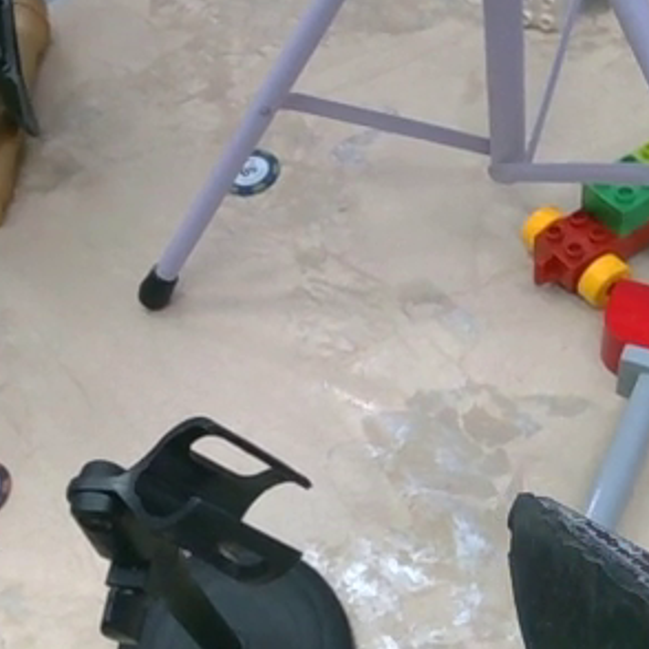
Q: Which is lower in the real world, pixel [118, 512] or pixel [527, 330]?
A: The one that's lower is pixel [527, 330].
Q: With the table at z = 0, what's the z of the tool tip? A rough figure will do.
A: The fingertips are 302 millimetres off the table.
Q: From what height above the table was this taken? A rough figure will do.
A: The camera is 436 millimetres above the table.
